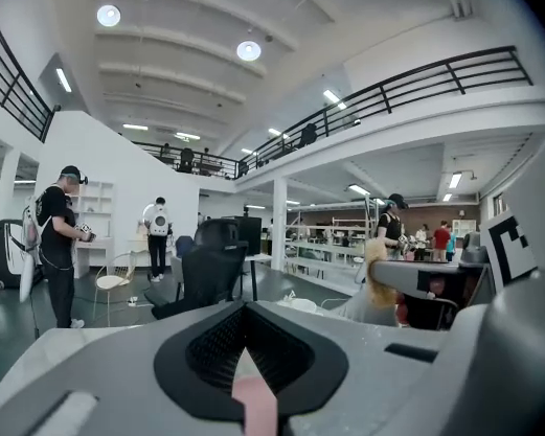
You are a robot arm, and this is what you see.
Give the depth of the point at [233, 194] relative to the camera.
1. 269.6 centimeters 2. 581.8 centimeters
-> 2. 581.8 centimeters
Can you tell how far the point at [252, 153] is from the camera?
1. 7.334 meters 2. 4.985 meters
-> 2. 4.985 meters
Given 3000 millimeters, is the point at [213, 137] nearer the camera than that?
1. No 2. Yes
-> 1. No
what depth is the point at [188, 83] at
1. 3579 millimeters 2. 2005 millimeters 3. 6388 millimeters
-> 1. 3579 millimeters
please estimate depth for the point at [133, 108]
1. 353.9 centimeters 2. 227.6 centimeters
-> 1. 353.9 centimeters
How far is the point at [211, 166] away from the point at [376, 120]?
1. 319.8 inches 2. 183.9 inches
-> 2. 183.9 inches
